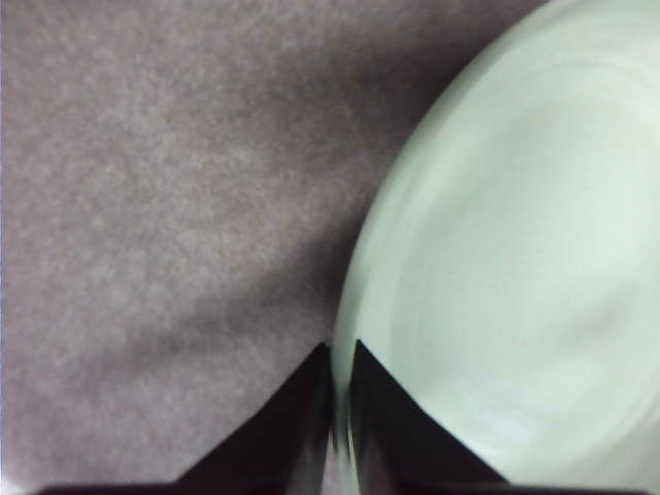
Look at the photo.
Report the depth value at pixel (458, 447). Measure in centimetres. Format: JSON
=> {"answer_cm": 8}
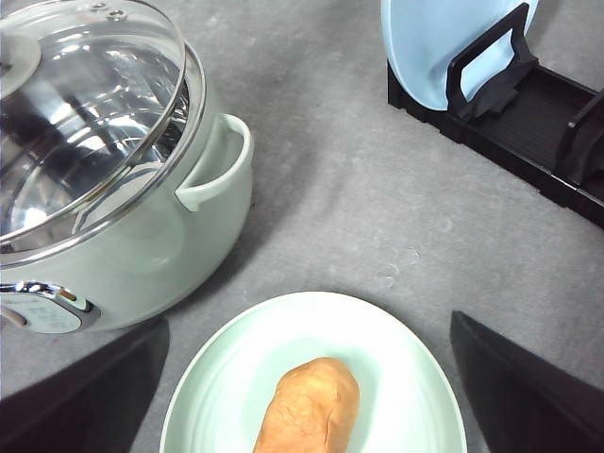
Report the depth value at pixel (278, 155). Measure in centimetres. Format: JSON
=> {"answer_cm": 44}
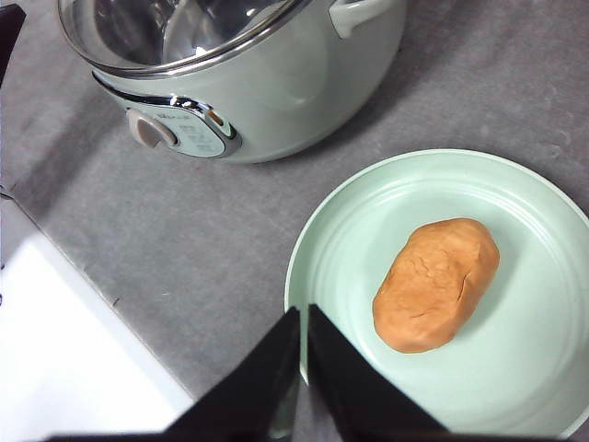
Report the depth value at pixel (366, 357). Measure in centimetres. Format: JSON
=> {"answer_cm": 29}
